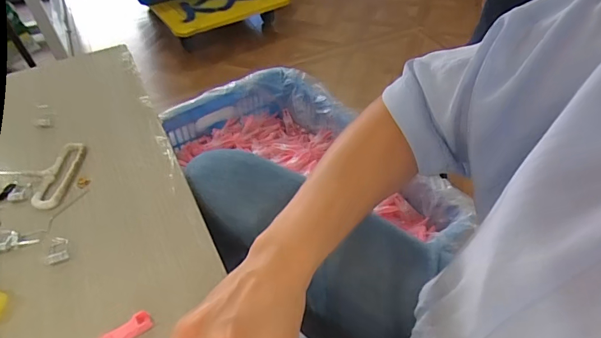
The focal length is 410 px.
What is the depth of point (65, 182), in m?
0.405
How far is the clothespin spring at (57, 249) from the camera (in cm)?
34.8
